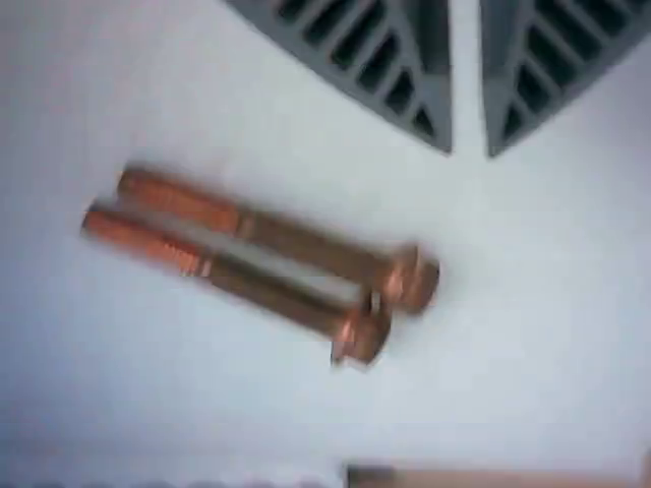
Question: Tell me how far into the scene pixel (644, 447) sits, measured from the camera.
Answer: 17.8 cm.

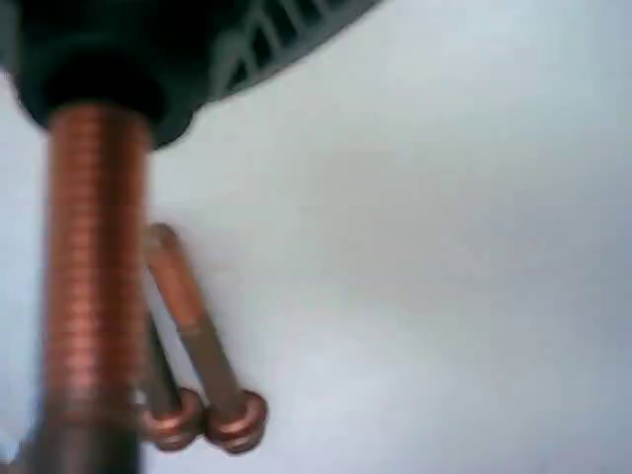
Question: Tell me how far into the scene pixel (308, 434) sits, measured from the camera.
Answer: 19.8 cm.

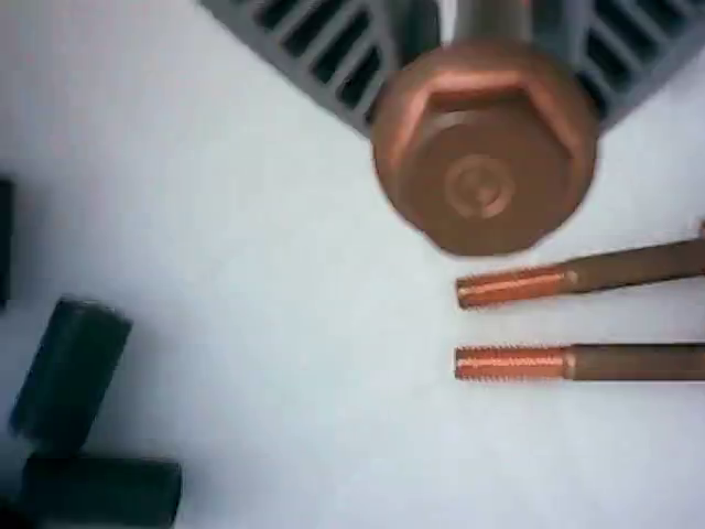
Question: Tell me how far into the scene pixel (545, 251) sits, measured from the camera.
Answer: 27.2 cm.

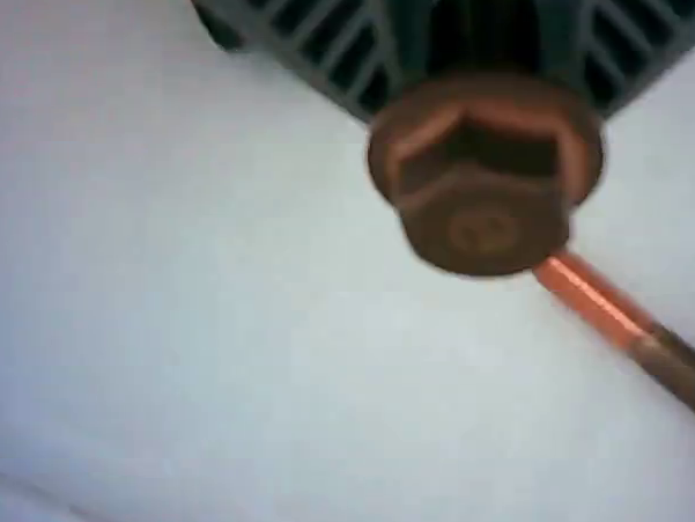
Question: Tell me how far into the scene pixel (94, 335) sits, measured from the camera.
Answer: 24.0 cm.

